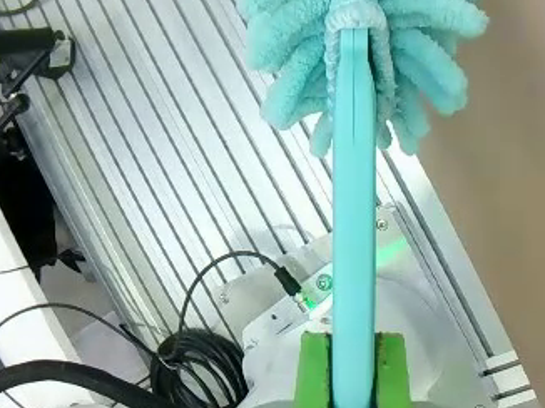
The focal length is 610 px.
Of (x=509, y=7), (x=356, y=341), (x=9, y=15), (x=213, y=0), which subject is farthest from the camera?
(x=9, y=15)

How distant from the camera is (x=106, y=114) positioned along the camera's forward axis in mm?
741

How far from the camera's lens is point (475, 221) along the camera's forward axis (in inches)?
15.14

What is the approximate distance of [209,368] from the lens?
0.76 meters

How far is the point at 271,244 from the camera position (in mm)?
661

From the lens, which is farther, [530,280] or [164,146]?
[164,146]

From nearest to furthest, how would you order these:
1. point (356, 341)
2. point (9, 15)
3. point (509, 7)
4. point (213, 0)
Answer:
point (356, 341)
point (509, 7)
point (213, 0)
point (9, 15)

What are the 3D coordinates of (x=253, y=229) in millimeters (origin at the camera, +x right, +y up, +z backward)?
(-21, -28, -668)

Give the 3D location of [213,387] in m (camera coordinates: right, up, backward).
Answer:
(-0.078, -0.237, -0.764)

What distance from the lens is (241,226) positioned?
0.67 metres

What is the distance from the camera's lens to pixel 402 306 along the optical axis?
57.4cm

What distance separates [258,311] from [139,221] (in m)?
0.19

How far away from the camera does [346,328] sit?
0.12 meters

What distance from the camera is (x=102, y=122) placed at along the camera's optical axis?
75.0 centimetres

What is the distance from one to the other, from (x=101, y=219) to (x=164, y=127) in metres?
0.20

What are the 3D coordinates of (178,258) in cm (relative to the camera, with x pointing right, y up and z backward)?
(-11.7, -6.7, -74.8)

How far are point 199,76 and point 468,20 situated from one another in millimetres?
530

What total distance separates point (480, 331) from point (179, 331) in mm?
391

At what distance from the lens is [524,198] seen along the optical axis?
0.36m

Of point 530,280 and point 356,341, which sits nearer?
point 356,341

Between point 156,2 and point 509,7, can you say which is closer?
point 509,7

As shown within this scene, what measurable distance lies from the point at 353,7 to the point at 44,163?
80.4cm
